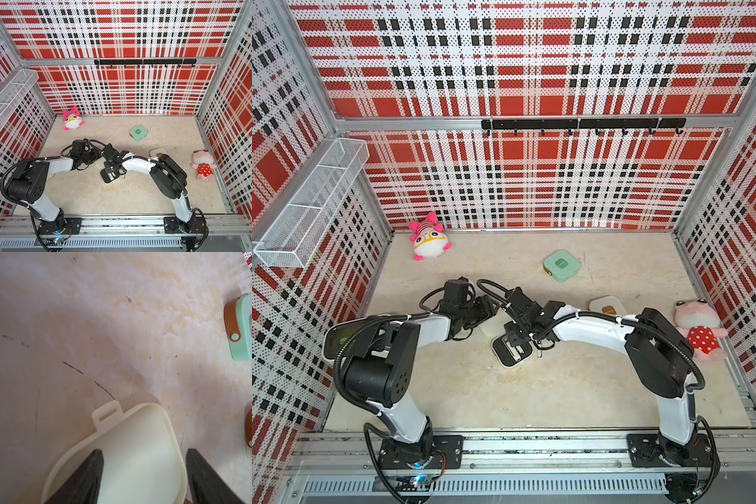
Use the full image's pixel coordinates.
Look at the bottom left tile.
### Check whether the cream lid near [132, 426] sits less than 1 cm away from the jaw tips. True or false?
false

